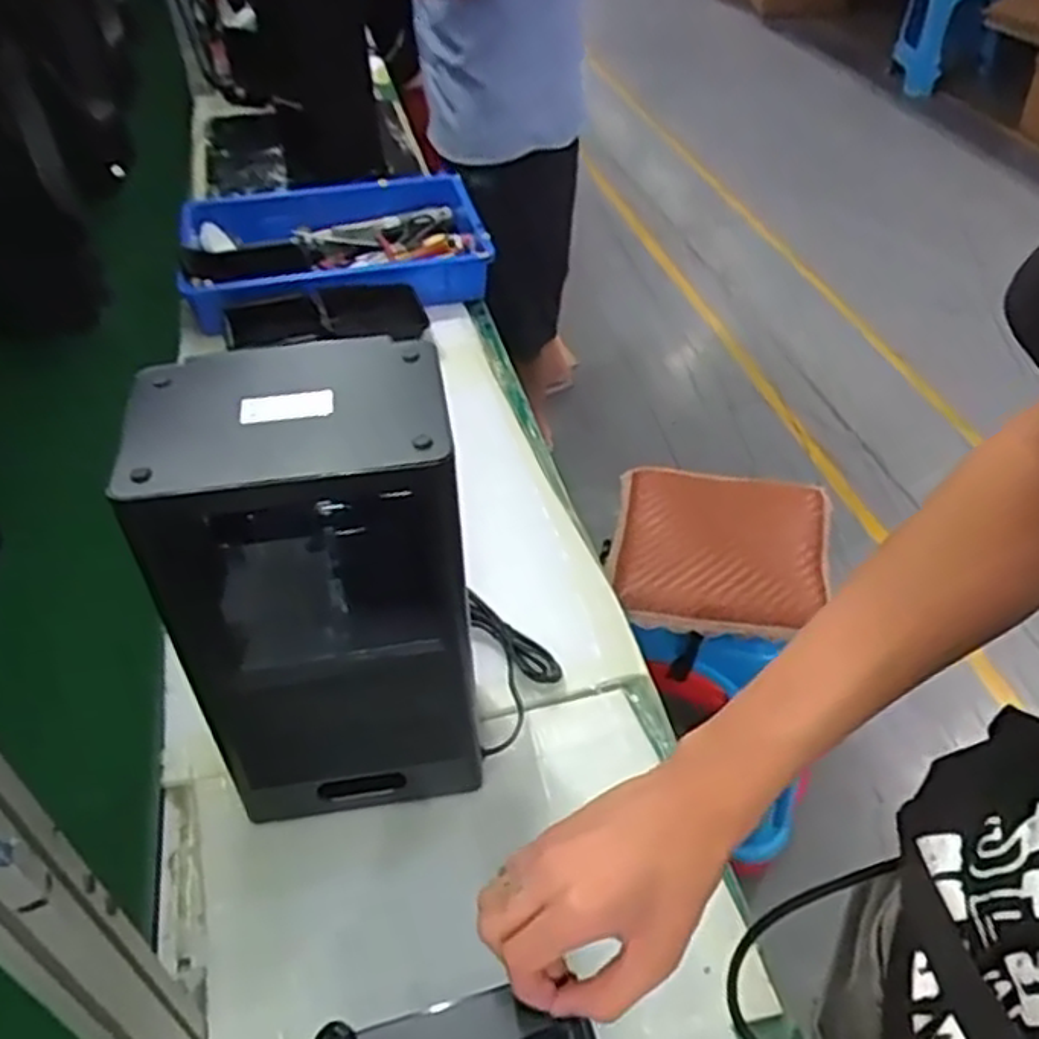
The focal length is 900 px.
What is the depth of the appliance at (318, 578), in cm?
66.4
